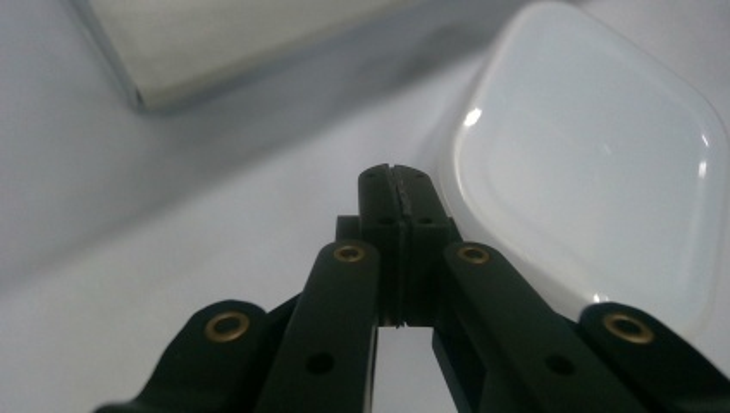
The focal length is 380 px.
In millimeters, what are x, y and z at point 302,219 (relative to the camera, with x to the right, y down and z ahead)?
(-28, 6, 168)

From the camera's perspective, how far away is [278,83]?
0.185 metres

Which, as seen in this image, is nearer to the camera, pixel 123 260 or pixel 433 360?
pixel 123 260

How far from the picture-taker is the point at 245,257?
15.7 centimetres

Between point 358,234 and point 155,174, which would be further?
point 155,174

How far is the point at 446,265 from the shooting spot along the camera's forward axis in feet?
0.248

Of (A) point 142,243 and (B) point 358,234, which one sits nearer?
(B) point 358,234

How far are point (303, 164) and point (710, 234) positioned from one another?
25.6cm

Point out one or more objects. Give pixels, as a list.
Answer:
- white container (594, 162)

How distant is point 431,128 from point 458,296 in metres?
0.146

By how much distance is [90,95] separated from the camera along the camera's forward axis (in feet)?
0.526

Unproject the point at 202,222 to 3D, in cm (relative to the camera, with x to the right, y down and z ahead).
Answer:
(-6.8, 0.7, 15.6)

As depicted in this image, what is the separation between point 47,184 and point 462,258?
6.37 inches

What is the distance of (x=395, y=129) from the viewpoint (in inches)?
7.68

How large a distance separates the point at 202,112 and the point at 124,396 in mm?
118

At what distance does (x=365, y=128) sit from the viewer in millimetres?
191

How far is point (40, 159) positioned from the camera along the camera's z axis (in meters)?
0.148

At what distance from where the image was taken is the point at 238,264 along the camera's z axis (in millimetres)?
156
